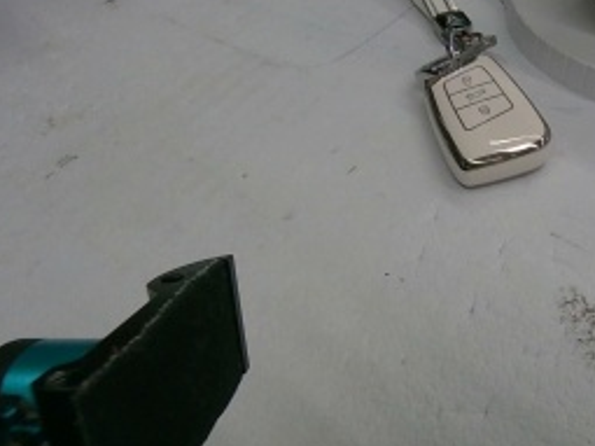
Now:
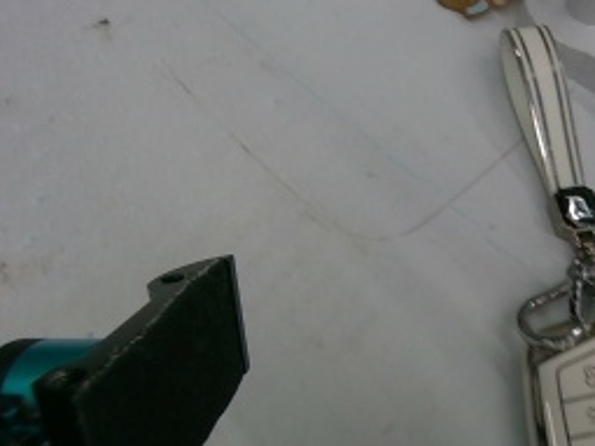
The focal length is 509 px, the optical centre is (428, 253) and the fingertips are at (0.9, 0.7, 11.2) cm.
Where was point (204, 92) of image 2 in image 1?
[185, 20]
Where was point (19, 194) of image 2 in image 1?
[59, 86]
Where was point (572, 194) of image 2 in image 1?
[448, 15]
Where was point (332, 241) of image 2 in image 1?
[284, 71]
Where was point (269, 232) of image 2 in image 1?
[239, 74]
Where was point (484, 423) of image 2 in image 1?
[402, 136]
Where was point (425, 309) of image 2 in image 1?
[353, 91]
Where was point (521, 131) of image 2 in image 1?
[411, 1]
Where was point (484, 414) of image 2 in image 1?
[402, 132]
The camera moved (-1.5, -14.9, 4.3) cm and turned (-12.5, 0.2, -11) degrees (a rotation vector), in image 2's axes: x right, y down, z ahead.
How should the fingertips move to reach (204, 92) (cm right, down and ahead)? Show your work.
Match in image 1: (185, 20)
Lens distortion: small
Corrected for the turn = (185, 20) rotated by (12.5, -0.2, 11) degrees = (214, -184)
Parallax in y = -184 - 92 = -276 px
Pixels from centre = -184 - 253 = -437 px
Depth = (focal length * move down - pixels from centre * move ahead) / parallax = (509 * (-14.9) - (-437) * 4.3) / (-276) = (-7584.1 - (-1879.1)) / (-276) = -5705 / (-276) = 20.7 cm
Right of the camera = (x - centre x) * depth / focal length = (204 - 428) * 20.7 / 509 = -9.1 cm
Down from the camera = (y - centre y) * depth / focal length = (92 - 253) * 20.7 / 509 = -6.5 cm
From the fingertips = (right, down, depth) - fingertips = (-9.1, -6.5, 20.7) - (0.9, 0.7, 11.2) = (-10.0, -7.2, 9.5) cm
Would the fingertips close on that exact spot? no
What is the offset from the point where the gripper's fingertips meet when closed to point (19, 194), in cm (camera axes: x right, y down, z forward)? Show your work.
Match in image 1: (59, 86)
Lens distortion: small
Corrected for the turn = (59, 86) rotated by (12.5, -0.2, 11) degrees = (66, -129)
Parallax in y = -129 - 194 = -323 px
Pixels from centre = -129 - 253 = -382 px
Depth = (focal length * move down - pixels from centre * move ahead) / parallax = (509 * (-14.9) - (-382) * 4.3) / (-323) = (-7584.1 - (-1642.6)) / (-323) = -5941.5 / (-323) = 18.4 cm
Right of the camera: about -15.0 cm
Down from the camera: about -2.2 cm
From the fingertips = (right, down, depth) - fingertips = (-15.0, -2.2, 18.4) - (0.9, 0.7, 11.2) = (-15.9, -2.9, 7.2) cm
Would the fingertips close on that exact spot? no
